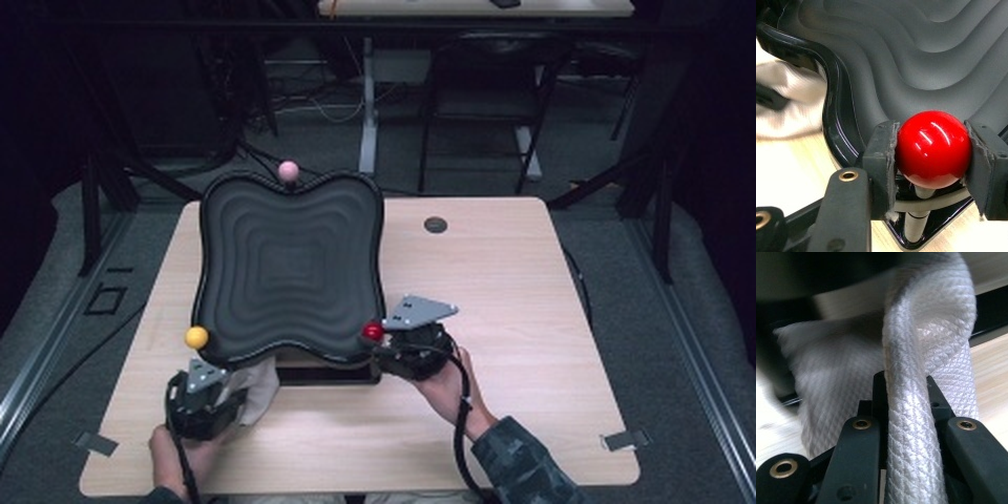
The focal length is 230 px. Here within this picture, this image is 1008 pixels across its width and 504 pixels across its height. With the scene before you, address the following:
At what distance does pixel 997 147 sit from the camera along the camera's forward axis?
0.07 m

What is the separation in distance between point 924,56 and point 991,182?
0.421ft

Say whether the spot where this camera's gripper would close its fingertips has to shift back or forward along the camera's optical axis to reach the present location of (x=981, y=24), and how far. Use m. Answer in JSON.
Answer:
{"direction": "forward", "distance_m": 0.052}

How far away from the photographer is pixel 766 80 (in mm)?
250

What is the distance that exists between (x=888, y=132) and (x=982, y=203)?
0.145 ft

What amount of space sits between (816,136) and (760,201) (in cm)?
8.5

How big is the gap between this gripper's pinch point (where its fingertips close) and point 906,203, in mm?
35

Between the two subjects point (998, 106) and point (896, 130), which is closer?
point (896, 130)

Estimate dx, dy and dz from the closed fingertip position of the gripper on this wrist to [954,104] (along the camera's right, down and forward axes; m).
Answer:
(0.028, -0.021, 0.042)

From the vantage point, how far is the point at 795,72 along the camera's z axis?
9.80 inches

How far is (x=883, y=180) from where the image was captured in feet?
0.25

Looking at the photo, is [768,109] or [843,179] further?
[768,109]

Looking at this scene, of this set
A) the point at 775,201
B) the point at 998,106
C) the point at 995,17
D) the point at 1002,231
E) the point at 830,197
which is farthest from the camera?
the point at 775,201

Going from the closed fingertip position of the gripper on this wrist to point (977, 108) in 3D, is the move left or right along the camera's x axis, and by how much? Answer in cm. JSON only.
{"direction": "right", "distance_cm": 4.0}

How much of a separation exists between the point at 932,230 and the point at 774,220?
0.13m

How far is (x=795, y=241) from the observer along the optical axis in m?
0.06

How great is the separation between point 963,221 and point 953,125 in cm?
15.1

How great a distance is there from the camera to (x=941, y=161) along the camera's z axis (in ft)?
0.28

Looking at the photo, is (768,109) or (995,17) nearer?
(995,17)

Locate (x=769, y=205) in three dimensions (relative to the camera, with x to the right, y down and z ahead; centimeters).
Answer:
(-10.4, 7.4, 22.6)

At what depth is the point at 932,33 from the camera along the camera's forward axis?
0.18m

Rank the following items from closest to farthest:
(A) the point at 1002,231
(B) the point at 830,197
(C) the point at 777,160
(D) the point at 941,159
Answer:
(B) the point at 830,197, (D) the point at 941,159, (A) the point at 1002,231, (C) the point at 777,160

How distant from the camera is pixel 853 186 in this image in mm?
67

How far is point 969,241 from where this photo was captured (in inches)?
7.57

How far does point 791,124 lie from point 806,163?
0.05 metres

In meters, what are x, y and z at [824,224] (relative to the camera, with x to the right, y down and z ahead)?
(-0.013, 0.022, 0.054)

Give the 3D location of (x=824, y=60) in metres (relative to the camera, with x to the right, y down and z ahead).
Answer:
(-0.046, -0.053, 0.192)
